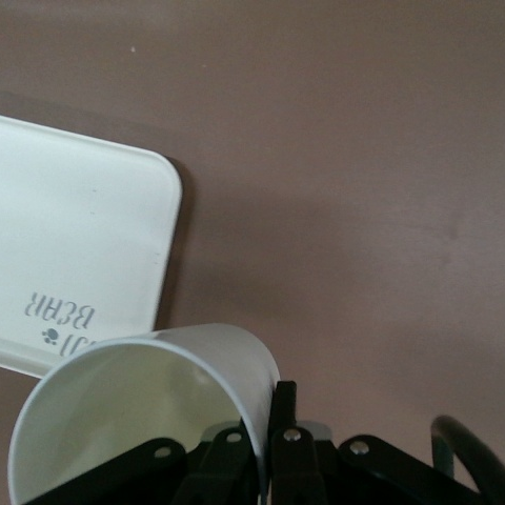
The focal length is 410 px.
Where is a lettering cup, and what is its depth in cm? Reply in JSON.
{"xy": [122, 394], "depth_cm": 16.5}
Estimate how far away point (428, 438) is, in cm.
34.3
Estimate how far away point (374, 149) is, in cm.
33.3
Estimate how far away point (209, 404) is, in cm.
19.5
